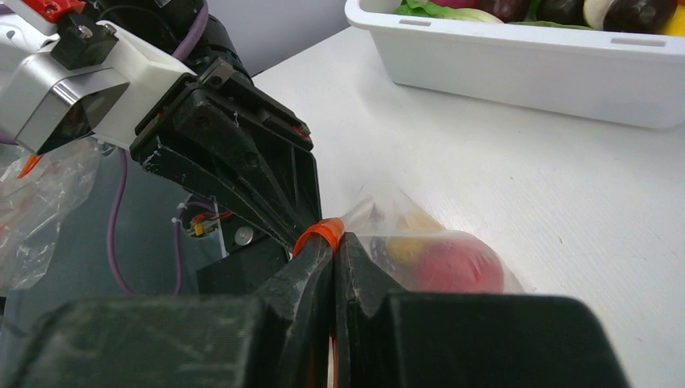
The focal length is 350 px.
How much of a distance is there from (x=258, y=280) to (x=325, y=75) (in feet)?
1.191

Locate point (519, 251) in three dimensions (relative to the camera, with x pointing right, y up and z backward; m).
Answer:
(0.201, -0.066, -0.387)

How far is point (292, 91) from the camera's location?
61.9cm

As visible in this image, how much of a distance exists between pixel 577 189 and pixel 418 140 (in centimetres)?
20.1

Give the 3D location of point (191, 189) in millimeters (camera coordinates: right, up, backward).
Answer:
(-88, 2, -205)

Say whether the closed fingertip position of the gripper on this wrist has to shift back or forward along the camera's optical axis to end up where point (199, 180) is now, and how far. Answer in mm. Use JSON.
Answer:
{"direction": "forward", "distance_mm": 53}

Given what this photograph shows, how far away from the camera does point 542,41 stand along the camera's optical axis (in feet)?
1.081

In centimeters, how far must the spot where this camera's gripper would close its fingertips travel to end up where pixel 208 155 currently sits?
10.0

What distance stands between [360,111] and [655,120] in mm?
362

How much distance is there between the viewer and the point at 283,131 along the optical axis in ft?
0.741

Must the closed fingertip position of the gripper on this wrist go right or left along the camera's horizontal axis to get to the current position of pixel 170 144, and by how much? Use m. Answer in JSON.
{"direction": "left", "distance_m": 0.090}

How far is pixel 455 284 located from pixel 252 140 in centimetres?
23.8

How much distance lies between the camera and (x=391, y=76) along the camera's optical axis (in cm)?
53.1

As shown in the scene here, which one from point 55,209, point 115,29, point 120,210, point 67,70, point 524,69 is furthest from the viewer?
point 55,209

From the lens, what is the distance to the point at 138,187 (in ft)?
2.055

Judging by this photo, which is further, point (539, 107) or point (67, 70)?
point (539, 107)

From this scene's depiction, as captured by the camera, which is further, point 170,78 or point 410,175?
point 410,175

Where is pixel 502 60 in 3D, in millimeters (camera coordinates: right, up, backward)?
(183, 149, -390)

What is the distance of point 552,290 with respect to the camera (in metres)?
0.360

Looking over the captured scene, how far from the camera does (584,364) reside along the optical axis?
0.030 meters

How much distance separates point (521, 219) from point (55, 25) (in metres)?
0.431

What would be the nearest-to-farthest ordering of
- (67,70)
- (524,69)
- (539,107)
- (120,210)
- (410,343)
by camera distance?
(410,343) → (67,70) → (524,69) → (539,107) → (120,210)

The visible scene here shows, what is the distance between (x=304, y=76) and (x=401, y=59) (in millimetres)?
216

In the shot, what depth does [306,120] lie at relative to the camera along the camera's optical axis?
57.7 centimetres

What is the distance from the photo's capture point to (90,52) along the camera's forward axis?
154mm

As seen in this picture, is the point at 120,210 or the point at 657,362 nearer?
the point at 657,362

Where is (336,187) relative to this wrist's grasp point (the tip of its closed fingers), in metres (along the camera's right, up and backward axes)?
(-0.002, 0.026, -0.351)
